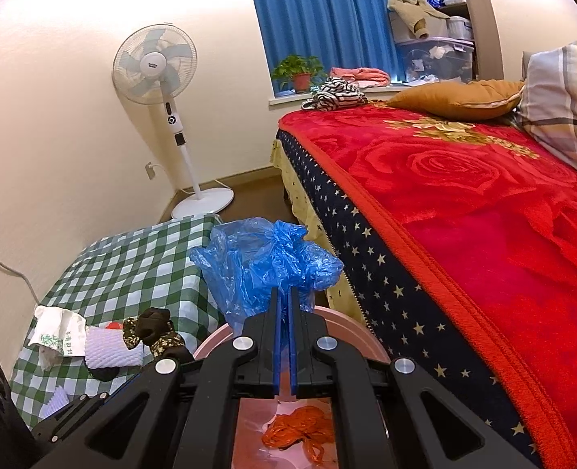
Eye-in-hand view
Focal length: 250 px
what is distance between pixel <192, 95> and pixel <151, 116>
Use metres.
Best guess: 0.302 m.
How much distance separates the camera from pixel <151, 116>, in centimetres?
It's 126.5 cm away.
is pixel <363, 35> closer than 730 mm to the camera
No.
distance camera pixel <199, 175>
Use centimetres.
Estimated at 152.4 cm.
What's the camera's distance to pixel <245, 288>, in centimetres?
12.6 cm, roughly.
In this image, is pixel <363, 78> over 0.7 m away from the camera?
Yes.
